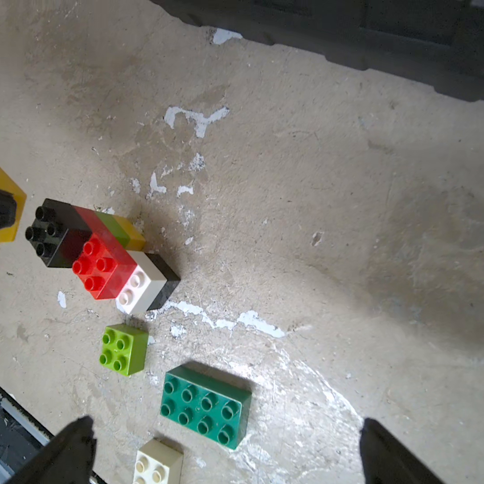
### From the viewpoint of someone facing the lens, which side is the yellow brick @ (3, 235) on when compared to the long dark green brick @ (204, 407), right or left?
right

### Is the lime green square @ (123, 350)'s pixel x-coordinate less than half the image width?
yes

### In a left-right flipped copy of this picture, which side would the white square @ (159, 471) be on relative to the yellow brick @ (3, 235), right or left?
left

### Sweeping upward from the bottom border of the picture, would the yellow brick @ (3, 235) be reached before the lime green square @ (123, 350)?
no

